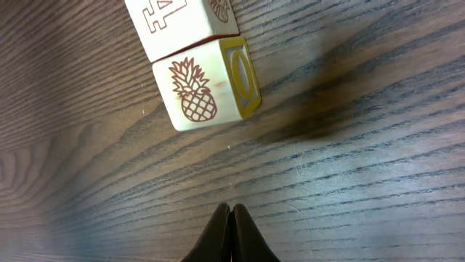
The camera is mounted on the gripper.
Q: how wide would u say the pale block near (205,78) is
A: The true width of the pale block near (205,78) is 2.9 cm.
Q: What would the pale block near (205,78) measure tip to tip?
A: A ruler laid along the pale block near (205,78) would read about 4.1 cm.
